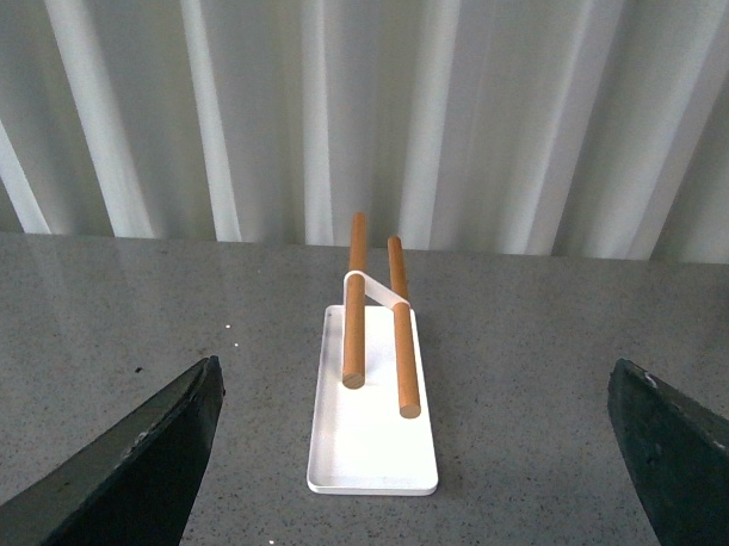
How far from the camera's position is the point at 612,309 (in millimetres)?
617

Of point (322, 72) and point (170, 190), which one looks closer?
point (322, 72)

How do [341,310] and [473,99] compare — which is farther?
[473,99]

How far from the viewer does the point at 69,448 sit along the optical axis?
1.315ft

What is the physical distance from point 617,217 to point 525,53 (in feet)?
0.941

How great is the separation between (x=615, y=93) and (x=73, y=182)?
2.612 feet

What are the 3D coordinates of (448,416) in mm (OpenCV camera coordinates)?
(79, 135, 445)

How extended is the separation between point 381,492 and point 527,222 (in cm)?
48.0

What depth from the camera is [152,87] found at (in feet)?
2.101

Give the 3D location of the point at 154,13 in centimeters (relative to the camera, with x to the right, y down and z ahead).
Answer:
(-26.1, -32.3, 59.1)

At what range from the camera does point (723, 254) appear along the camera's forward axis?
2.488 ft

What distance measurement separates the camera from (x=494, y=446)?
16.42 inches

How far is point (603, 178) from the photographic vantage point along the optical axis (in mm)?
710

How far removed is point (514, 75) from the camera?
625mm

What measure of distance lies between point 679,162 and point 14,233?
0.986 m

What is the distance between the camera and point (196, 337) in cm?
53.2

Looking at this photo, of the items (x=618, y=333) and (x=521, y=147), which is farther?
(x=521, y=147)

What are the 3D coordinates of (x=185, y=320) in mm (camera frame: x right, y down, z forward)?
(-212, 56, 562)

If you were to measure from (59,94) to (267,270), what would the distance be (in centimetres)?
37.3

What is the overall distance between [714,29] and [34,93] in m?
0.856

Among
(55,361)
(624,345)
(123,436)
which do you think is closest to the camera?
(123,436)

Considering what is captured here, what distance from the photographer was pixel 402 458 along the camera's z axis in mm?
400

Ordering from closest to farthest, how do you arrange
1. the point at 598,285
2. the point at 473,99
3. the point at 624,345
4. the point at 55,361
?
the point at 55,361 → the point at 624,345 → the point at 473,99 → the point at 598,285
